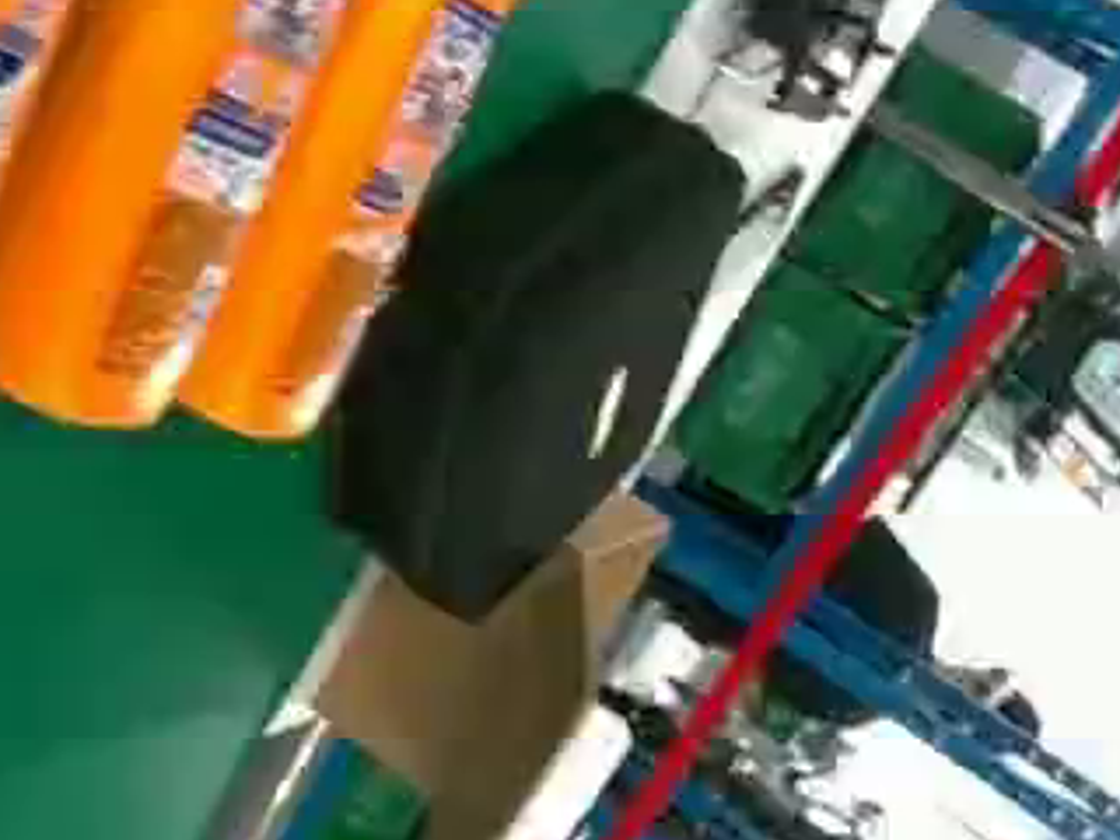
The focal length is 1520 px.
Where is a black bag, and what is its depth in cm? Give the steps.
Location: (498, 414)
Endpoints: (414, 586), (646, 103)
Size in the image = √((646 - 414)² + (586 - 103)²) = 536 px
Real size ≈ 29.2 cm
Distance = focal length · real size / size in the image = 1520 · 29.2 / 536 = 82.8 cm
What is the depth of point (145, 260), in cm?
46.7
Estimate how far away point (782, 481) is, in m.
2.996
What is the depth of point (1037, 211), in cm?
253.7
